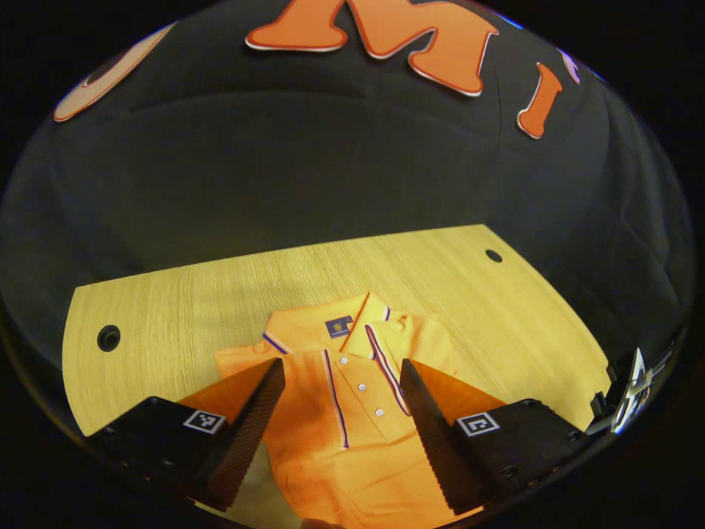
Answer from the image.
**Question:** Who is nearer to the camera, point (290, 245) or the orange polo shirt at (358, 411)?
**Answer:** It looks like the orange polo shirt at (358, 411) is nearer.

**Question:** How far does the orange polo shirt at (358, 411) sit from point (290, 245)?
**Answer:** Roughly 0.349 m.

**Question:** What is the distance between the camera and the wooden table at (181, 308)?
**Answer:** It's 0.294 m away.

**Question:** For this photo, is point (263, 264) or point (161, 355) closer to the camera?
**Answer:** Point (161, 355), it seems.

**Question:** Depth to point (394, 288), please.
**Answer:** Approximately 0.396 m.

